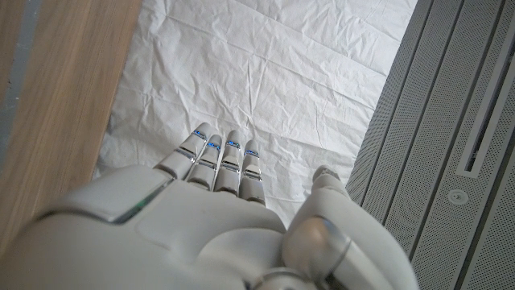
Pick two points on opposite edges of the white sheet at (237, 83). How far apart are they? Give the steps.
Actual size ≈ 82.1 cm
Opposite edges: (128, 55), (370, 117)
Apparent size = √((370 − 128)² + (117 − 55)²) = 250 px
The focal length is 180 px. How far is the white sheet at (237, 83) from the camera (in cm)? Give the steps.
Depth = focal length × actual size / apparent size = 180 × 82.1 / 250 = 59.1 cm
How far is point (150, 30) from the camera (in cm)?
47.0
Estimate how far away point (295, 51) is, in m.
0.580
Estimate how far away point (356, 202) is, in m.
1.461
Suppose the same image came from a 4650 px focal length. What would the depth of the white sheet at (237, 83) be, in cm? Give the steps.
Depth = focal length × actual size / apparent size = 4650 × 82.1 / 250 = 1527.1 cm
